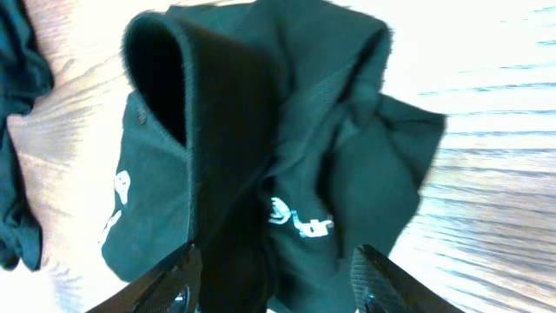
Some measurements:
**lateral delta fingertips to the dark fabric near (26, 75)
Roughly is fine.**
Around 30 cm to the left.

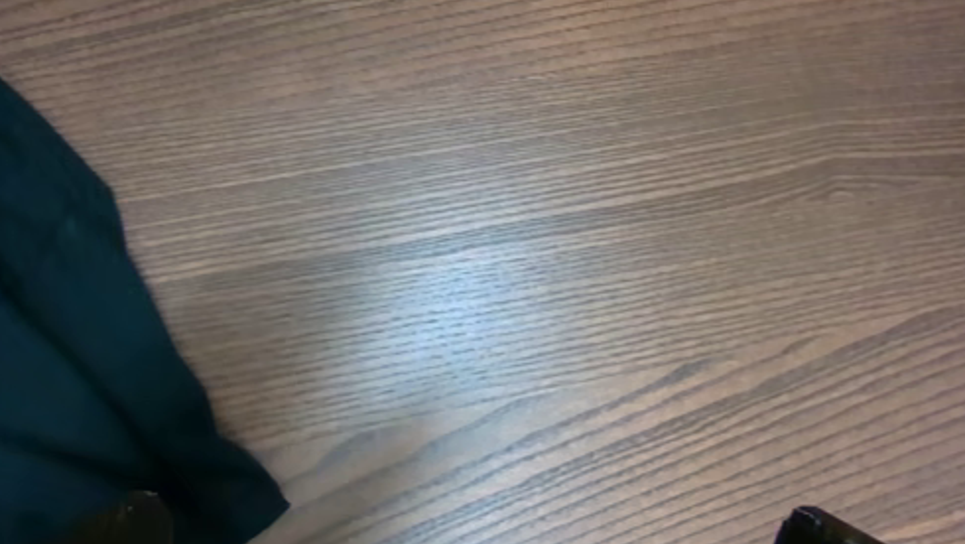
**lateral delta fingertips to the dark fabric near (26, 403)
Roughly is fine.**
Around 20 cm to the left.

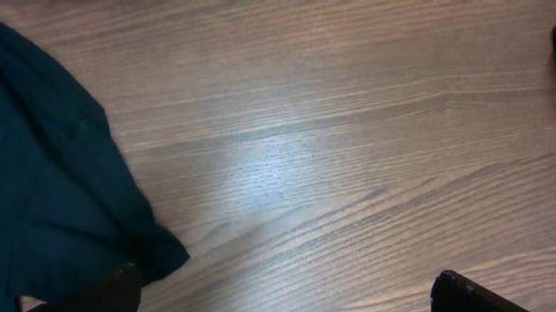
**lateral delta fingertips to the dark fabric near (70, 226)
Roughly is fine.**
Around 20 cm to the left.

